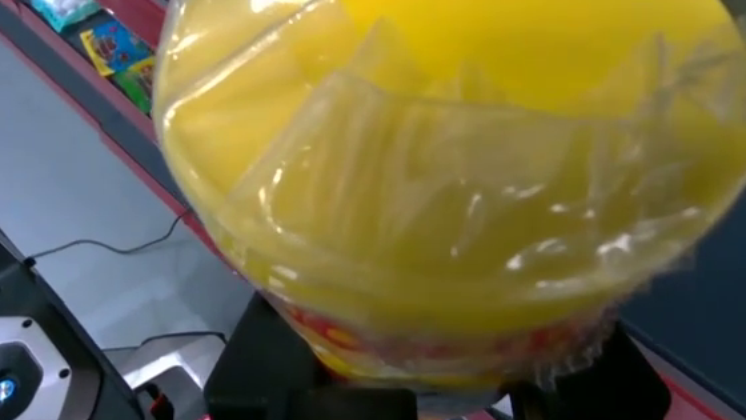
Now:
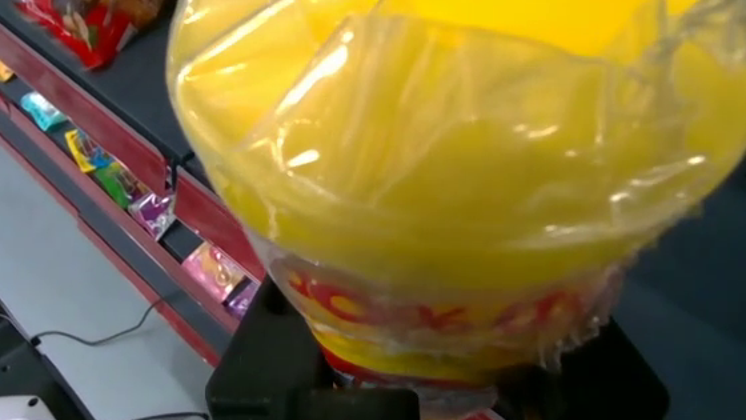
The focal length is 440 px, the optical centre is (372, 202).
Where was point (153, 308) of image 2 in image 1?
[180, 220]
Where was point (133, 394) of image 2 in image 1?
[164, 299]
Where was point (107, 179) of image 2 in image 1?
[127, 82]
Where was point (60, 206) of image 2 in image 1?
[80, 117]
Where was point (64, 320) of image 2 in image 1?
[92, 231]
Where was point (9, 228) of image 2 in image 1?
[32, 139]
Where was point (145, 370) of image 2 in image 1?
[174, 278]
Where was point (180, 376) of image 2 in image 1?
[208, 285]
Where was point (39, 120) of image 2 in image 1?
[52, 21]
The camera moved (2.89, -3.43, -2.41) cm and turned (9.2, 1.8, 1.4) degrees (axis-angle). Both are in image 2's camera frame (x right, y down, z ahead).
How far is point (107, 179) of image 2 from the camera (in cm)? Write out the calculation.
Match in image 1: (127, 82)
Lens distortion: small
With the camera's turn undone = (127, 82) rotated by (-9.2, -1.8, -1.4) degrees = (114, 160)
Shift in y = 160 − 179 = -19 px
Pixels from centre = 160 − 202 = -42 px
Depth = (focal length × move down − pixels from centre × move ahead) ÷ shift = (440 × (-3.43) − (-42) × (-2.41)) ÷ (-19) = (-1509.2 − 101.22) ÷ (-19) = -1610.42 ÷ (-19) = 84.8 cm
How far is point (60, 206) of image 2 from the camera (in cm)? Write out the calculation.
Match in image 1: (80, 117)
Lens distortion: small
With the camera's turn undone = (80, 117) rotated by (-9.2, -1.8, -1.4) degrees = (64, 195)
Shift in y = 195 − 206 = -11 px
Pixels from centre = 195 − 202 = -7 px
Depth = (focal length × move down − pixels from centre × move ahead) ÷ shift = (440 × (-3.43) − (-7) × (-2.41)) ÷ (-11) = (-1509.2 − 16.87) ÷ (-11) = -1526.07 ÷ (-11) = 138.7 cm
